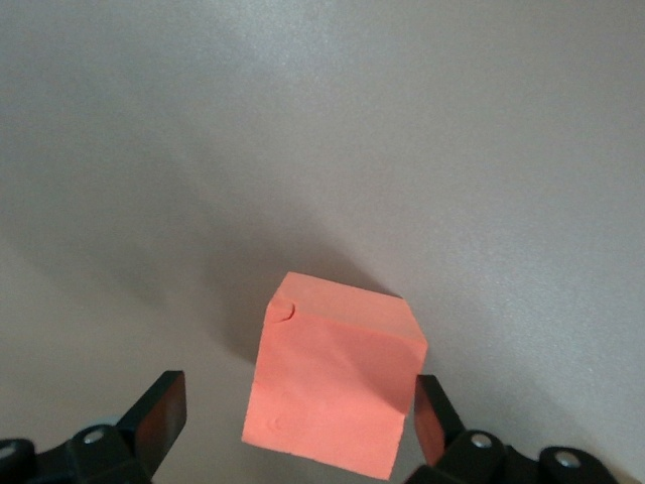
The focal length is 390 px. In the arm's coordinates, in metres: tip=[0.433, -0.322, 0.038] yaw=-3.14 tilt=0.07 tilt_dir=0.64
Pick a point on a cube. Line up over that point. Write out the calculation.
Cube: pixel (338, 387)
Spot straight below the gripper: (301, 394)
Gap right in the picture ≈ 0.016 m
Gap up in the picture ≈ 0.010 m
Picture right, in the arm's axes = (cos(yaw), sin(yaw)) = (cos(-3.14), sin(-3.14)) = (-1.000, -0.002)
Picture up, in the arm's axes = (-sin(yaw), cos(yaw)) = (0.002, -1.000)
Move = gap right * picture right + gap up * picture up = 0.016 * (-1.000, -0.002) + 0.010 * (0.002, -1.000) = (-0.016, -0.010) m
Target = tip + move = (0.433, -0.322) + (-0.016, -0.010) = (0.417, -0.332) m
Distance to move = sqrt((-0.016)^2 + (-0.010)^2) = 0.019 m
Lined up before the move (within 0.02 m)? 0.019 < 0.02, so yes
